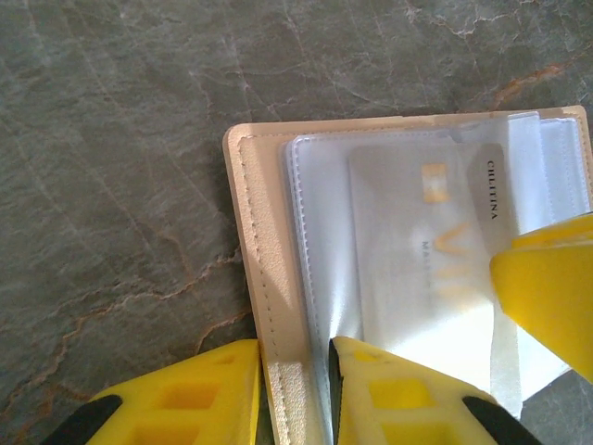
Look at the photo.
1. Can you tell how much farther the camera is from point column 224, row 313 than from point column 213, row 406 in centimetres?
From the viewpoint, point column 224, row 313 is farther than point column 213, row 406 by approximately 3 cm.
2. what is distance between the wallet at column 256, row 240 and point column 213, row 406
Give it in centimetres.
The wallet at column 256, row 240 and point column 213, row 406 sit about 4 cm from each other.
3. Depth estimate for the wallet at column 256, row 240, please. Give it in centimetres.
Along the camera's viewing axis, the wallet at column 256, row 240 is 9 cm out.
